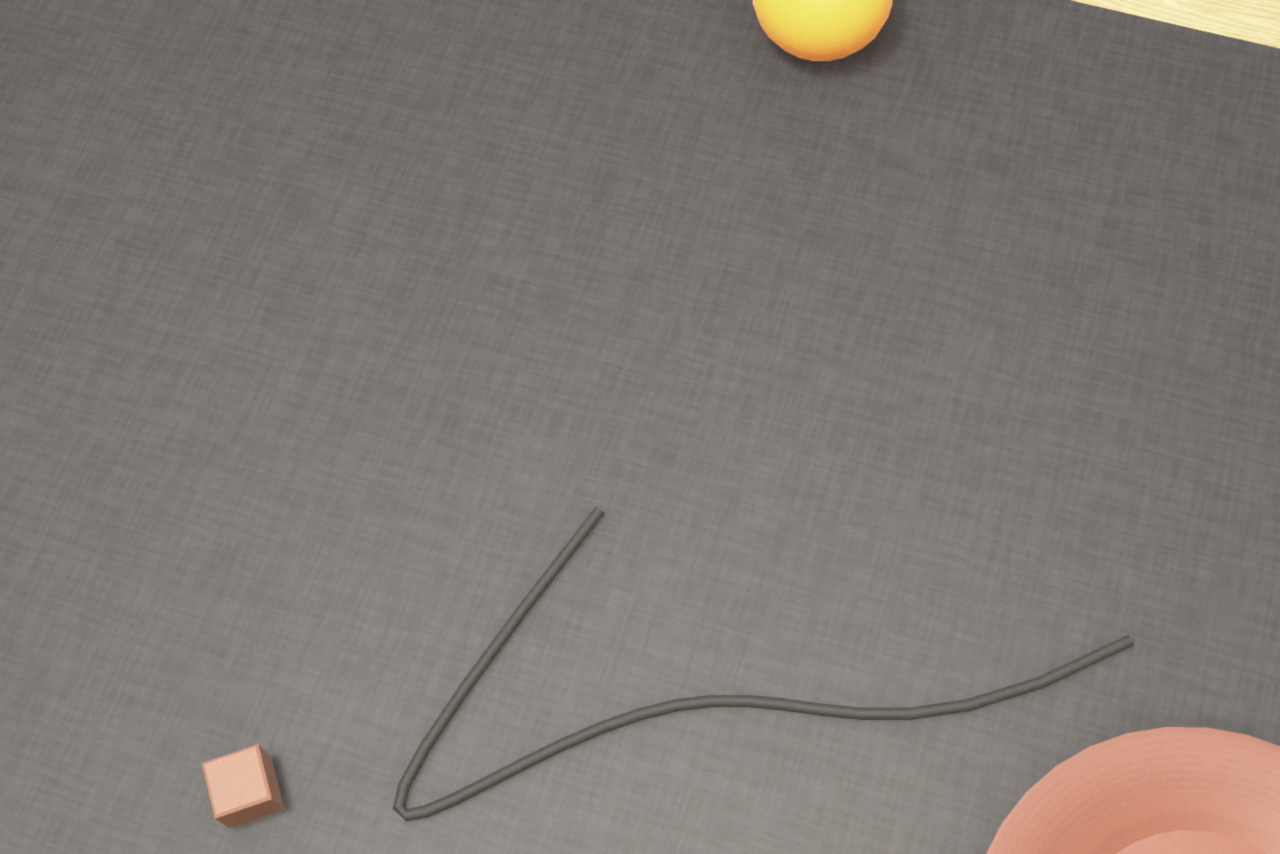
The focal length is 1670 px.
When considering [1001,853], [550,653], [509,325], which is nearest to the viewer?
[1001,853]

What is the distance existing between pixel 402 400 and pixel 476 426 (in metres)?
0.043

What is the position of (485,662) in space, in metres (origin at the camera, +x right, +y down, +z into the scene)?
(-0.077, 0.117, 0.831)

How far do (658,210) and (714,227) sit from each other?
0.033 metres

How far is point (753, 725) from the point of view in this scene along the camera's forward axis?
2.685 ft

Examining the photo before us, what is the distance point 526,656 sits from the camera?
83.7 centimetres

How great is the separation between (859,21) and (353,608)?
41.9cm

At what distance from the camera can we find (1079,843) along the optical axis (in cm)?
78.1

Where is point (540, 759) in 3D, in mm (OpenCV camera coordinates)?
(-48, 161, 811)

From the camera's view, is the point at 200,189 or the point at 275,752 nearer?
the point at 275,752

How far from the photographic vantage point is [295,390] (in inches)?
35.47

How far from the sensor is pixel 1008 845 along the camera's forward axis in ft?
2.550

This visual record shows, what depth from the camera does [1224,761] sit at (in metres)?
0.790

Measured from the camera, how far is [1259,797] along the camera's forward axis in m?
0.785

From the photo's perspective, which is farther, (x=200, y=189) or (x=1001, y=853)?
(x=200, y=189)

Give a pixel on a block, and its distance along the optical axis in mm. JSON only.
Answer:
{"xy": [242, 786], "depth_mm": 789}

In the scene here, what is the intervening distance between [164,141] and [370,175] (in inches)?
4.90

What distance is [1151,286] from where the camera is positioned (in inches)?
35.66
